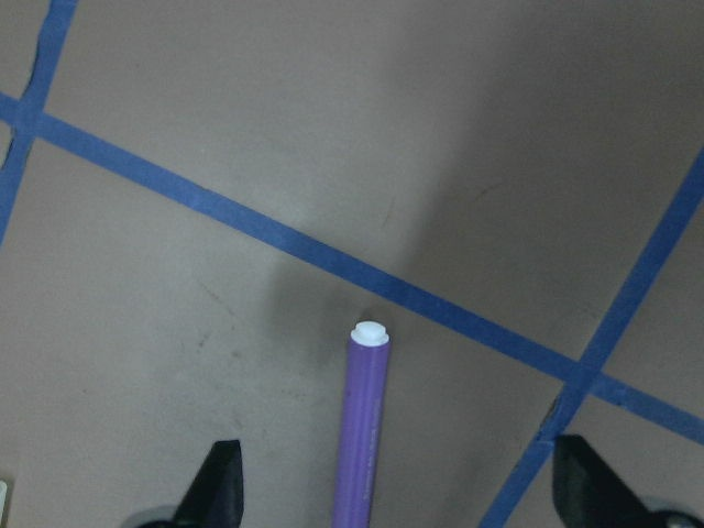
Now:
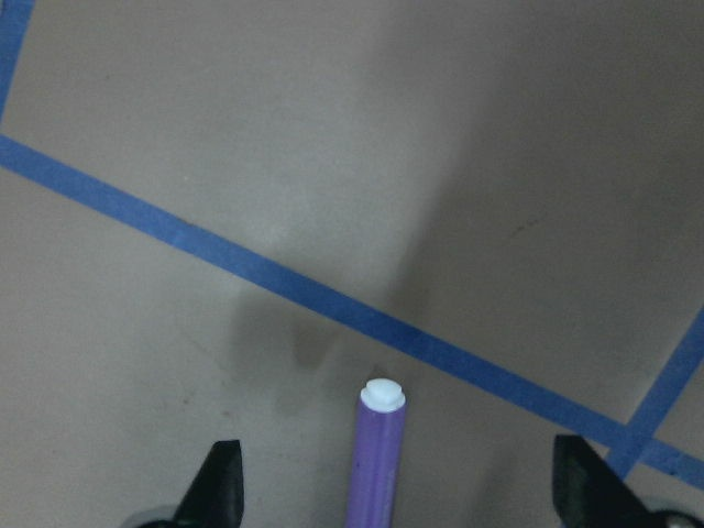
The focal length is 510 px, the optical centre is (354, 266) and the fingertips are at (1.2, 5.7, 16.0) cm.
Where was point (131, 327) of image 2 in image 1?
[154, 279]
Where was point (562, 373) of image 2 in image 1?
[522, 316]
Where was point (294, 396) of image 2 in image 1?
[295, 337]
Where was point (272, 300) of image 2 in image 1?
[275, 255]
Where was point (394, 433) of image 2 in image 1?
[379, 366]
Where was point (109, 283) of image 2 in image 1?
[136, 240]
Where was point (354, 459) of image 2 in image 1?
[346, 389]
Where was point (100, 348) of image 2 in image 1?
[127, 298]
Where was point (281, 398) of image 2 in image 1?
[283, 340]
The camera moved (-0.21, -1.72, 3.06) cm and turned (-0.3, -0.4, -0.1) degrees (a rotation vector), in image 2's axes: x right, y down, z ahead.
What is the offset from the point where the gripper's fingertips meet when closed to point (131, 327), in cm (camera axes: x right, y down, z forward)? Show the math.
Same point in image 1: (154, 279)
Lens distortion: small
Corrected for the turn = (154, 279) rotated by (0.3, 0.4, 0.1) degrees = (158, 276)
Shift in y = 276 − 327 = -51 px
Pixels from centre = 276 − 266 = 10 px
Depth = (focal length × move down − pixels from centre × move ahead) / shift = (510 × (-1.72) − 10 × 3.06) / (-51) = (-877.2 − 30.6) / (-51) = -907.8 / (-51) = 17.8 cm
Right of the camera = (x − centre x) × depth / focal length = (131 − 354) × 17.8 / 510 = -7.8 cm
Down from the camera = (y − centre y) × depth / focal length = (327 − 266) × 17.8 / 510 = 2.1 cm
Offset = (right, down, depth) − fingertips = (-7.8, 2.1, 17.8) − (1.2, 5.7, 16.0) = (-9.0, -3.6, 1.8) cm
Between the fingers? no
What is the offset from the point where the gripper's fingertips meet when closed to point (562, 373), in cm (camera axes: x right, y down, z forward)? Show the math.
Same point in image 1: (522, 316)
Lens distortion: small
Corrected for the turn = (522, 316) rotated by (0.3, 0.4, 0.1) degrees = (526, 314)
Shift in y = 314 − 373 = -59 px
Pixels from centre = 314 − 266 = 48 px
Depth = (focal length × move down − pixels from centre × move ahead) / shift = (510 × (-1.72) − 48 × 3.06) / (-59) = (-877.2 − 146.88) / (-59) = -1024.08 / (-59) = 17.4 cm
Right of the camera = (x − centre x) × depth / focal length = (562 − 354) × 17.4 / 510 = 7.1 cm
Down from the camera = (y − centre y) × depth / focal length = (373 − 266) × 17.4 / 510 = 3.7 cm
Offset = (right, down, depth) − fingertips = (7.1, 3.7, 17.4) − (1.2, 5.7, 16.0) = (5.9, -2.0, 1.4) cm
Between the fingers? no
